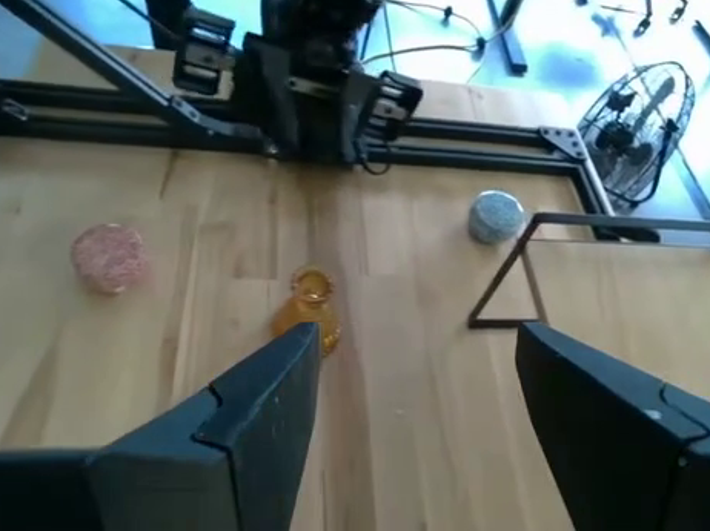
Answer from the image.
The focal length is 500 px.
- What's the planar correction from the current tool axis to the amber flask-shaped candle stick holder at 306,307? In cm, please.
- It's 7.6 centimeters to the left and 14.3 centimeters down.
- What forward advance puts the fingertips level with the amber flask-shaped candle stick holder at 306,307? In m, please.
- 0.301 meters more.
